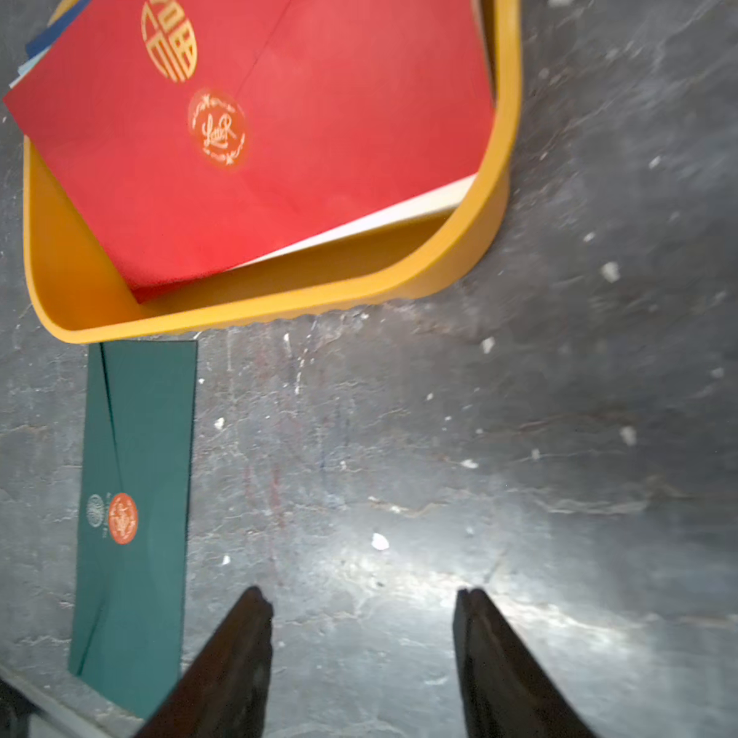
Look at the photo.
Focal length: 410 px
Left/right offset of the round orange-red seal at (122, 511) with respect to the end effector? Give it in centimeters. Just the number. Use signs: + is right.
-16.5

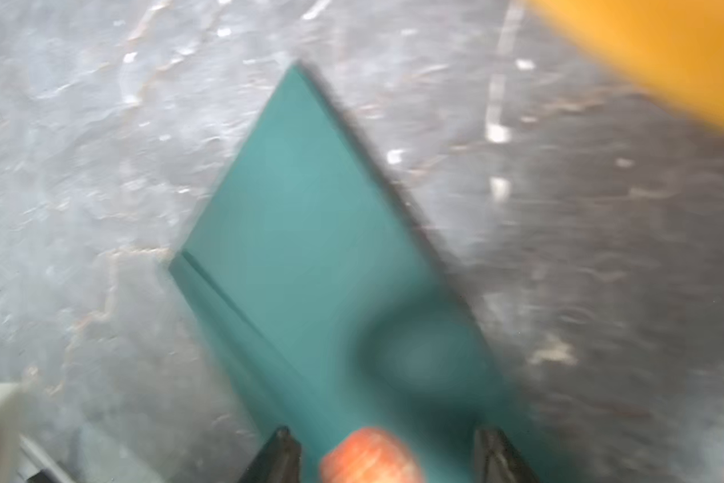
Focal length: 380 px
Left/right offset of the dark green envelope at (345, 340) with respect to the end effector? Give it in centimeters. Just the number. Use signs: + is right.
-1.6

